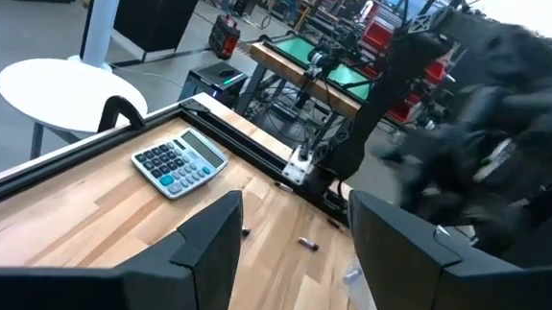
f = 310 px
please estimate depth for point 286,133
In cm, please. Return JSON.
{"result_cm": 259}
What is the distance between the camera and point 355,2? In cm, please. Return JSON.
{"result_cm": 414}
Work out whether point 324,22 or point 501,253 is the more distant one. Return JSON.
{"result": "point 324,22"}
Which is the closer of the two, point 343,68 or point 319,211? Return JSON.
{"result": "point 319,211"}
what is distance of point 263,68 to the camera
In cm, please. Return JSON.
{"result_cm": 180}
Please estimate how far point 319,211 lies from point 355,2. In cm, please. Return JSON.
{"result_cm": 417}
